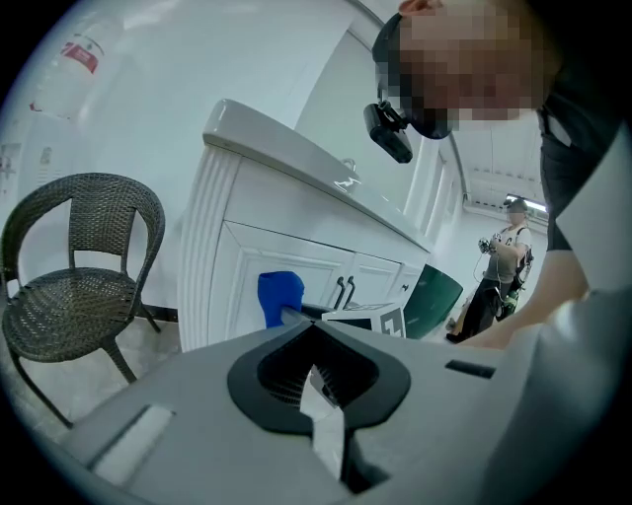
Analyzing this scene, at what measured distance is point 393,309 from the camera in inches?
6.26

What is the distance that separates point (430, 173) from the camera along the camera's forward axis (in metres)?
1.465

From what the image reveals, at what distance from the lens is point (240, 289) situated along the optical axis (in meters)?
0.231

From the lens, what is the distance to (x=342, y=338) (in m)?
0.079

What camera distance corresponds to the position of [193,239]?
0.553ft

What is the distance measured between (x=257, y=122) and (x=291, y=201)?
12.3cm

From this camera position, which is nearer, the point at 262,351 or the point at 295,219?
the point at 262,351

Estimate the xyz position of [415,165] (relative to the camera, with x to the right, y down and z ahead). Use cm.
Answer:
(124.5, -105.8, 150.2)

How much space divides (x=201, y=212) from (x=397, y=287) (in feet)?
2.290

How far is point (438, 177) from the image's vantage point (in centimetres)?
202.3

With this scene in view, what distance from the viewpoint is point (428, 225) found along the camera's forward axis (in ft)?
7.179

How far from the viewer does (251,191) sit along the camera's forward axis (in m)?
0.193

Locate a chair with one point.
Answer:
(79,265)

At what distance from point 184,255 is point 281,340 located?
19.1 cm

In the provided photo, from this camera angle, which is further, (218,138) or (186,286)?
(186,286)

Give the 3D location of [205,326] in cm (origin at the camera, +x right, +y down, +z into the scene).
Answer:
(-19.4, 13.8, 21.2)

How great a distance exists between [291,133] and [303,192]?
0.305ft

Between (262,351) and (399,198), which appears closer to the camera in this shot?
(262,351)
